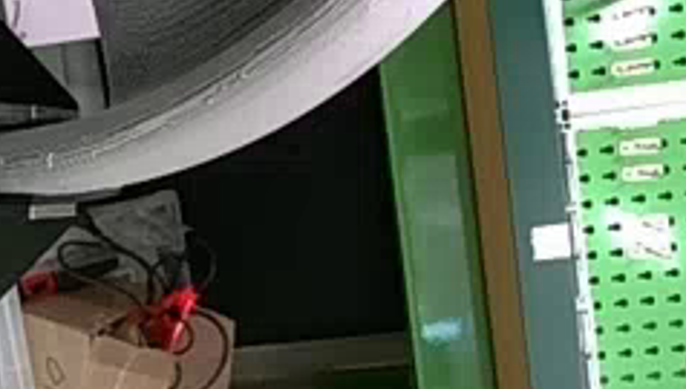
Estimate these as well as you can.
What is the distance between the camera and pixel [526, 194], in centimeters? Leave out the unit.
34.6

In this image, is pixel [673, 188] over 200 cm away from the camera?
no

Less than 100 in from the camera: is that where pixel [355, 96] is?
yes

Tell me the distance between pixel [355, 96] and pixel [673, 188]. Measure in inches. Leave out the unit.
24.9

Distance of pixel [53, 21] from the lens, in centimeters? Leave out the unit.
87.5

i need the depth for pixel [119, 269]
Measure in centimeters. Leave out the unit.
91.7

